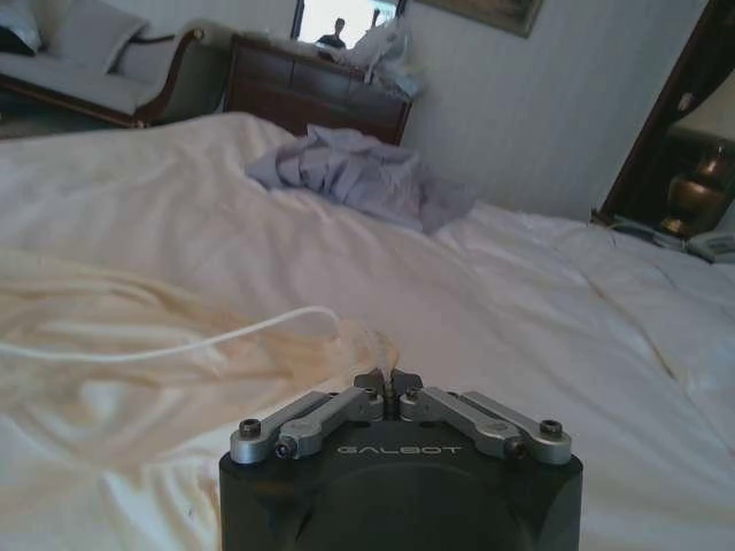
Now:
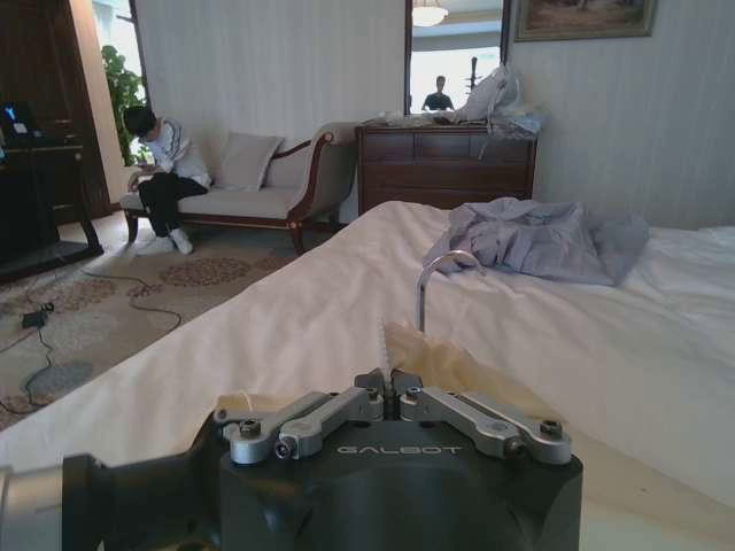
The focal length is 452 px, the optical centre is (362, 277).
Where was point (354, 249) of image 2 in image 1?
[177, 144]
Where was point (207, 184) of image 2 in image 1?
[34, 45]
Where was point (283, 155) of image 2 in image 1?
[143, 42]
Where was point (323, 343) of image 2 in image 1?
[78, 214]
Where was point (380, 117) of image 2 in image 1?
[264, 33]
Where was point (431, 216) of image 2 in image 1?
[278, 137]
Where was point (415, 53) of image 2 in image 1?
out of view
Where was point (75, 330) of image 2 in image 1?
out of view
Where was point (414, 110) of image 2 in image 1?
[302, 39]
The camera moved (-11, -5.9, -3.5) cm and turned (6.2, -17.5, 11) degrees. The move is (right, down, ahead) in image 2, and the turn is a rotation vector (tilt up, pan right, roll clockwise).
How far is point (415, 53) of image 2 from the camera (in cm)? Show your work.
In image 1: out of view, so can't triangulate
Depth by eye ≈ 313.8 cm
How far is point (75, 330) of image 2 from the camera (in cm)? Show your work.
In image 1: out of view, so can't triangulate
Depth by eye ≈ 212.6 cm
